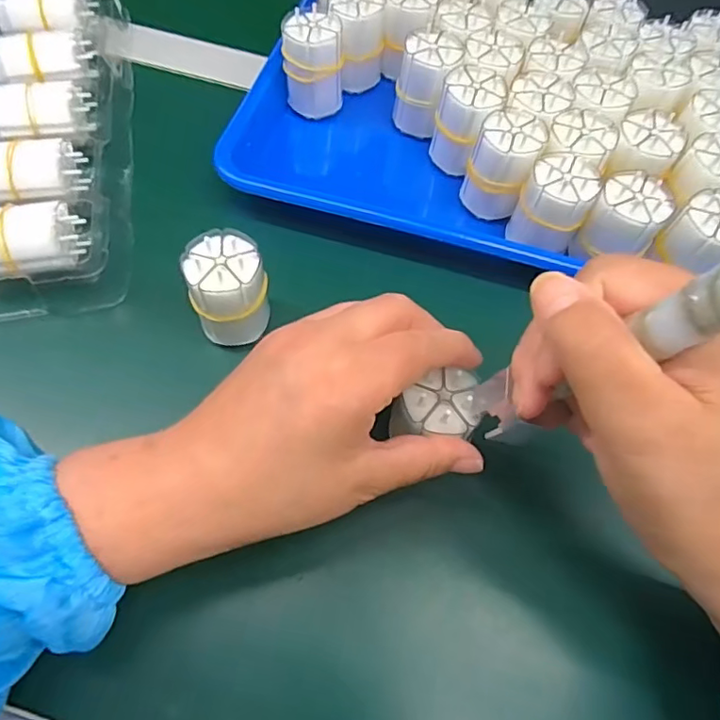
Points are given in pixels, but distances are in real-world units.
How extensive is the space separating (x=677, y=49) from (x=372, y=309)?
1.006ft

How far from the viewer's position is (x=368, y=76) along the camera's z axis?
41.6cm

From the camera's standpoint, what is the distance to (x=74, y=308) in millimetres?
326

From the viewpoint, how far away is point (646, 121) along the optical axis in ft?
1.094

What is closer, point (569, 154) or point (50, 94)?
point (569, 154)

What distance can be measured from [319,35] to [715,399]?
0.319 metres

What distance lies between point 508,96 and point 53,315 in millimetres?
302

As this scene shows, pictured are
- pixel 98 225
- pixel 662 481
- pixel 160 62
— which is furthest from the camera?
pixel 160 62

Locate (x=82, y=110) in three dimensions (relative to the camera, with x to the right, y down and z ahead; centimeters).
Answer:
(-18.2, -16.4, 36.6)

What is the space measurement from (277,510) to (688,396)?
0.143 metres

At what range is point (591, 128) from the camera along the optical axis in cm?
33.0

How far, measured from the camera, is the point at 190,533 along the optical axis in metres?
0.210

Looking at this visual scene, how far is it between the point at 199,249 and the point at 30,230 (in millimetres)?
101

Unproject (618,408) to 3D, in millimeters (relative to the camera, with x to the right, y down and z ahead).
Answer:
(77, 14, 165)

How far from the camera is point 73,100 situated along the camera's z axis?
1.180ft

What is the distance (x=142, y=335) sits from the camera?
38.4 cm

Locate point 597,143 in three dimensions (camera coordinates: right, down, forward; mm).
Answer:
(138, -126, 324)

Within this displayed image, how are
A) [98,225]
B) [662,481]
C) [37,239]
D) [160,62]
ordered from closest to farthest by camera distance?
[662,481] < [37,239] < [98,225] < [160,62]

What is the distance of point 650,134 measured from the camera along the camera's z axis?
328 mm

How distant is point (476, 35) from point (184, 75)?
0.798 feet

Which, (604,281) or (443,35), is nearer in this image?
(604,281)

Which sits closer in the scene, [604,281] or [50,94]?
[604,281]

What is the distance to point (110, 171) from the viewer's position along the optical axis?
1.193 feet
